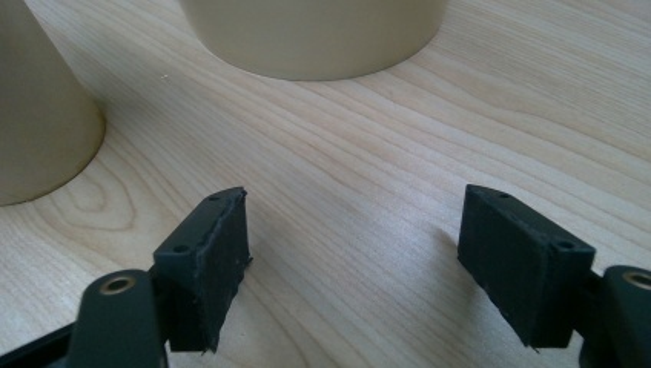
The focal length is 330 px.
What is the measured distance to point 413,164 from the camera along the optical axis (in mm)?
122

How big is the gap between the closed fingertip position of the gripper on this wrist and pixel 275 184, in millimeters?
28

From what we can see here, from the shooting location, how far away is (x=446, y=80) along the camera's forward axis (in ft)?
0.47

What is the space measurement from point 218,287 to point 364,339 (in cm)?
4.5

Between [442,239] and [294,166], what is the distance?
0.186ft

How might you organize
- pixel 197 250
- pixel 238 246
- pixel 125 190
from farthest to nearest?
pixel 125 190, pixel 238 246, pixel 197 250

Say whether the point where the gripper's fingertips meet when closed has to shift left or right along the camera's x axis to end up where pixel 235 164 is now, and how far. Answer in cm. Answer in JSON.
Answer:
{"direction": "left", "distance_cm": 4.1}

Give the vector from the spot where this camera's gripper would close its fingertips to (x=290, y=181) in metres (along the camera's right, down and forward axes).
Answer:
(-0.021, -0.009, 0.006)

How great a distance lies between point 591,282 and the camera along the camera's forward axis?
0.205 ft

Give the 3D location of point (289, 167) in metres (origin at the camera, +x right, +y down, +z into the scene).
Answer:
(-0.013, -0.006, 0.121)

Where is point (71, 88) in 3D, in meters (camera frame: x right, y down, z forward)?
(-0.086, -0.033, 0.113)

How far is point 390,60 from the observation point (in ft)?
0.47

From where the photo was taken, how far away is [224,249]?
7.5 cm

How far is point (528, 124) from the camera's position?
130mm

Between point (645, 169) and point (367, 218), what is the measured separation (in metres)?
0.10

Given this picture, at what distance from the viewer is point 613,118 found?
0.13 metres

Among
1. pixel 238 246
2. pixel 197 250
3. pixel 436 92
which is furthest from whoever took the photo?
pixel 436 92

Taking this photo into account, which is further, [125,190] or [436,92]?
[436,92]

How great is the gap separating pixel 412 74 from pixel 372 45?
0.078 ft

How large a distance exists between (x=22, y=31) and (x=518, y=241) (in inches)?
5.48

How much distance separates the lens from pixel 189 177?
0.12m

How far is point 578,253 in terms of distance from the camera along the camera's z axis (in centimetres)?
6.0

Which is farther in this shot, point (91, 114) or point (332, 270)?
point (91, 114)

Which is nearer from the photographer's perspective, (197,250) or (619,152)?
(197,250)

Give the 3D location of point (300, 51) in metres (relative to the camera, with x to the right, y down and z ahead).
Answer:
(-0.009, -0.052, 0.130)

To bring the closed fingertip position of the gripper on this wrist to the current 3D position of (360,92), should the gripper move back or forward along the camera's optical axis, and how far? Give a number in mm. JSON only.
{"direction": "forward", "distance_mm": 27}

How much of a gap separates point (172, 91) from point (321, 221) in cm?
8.7
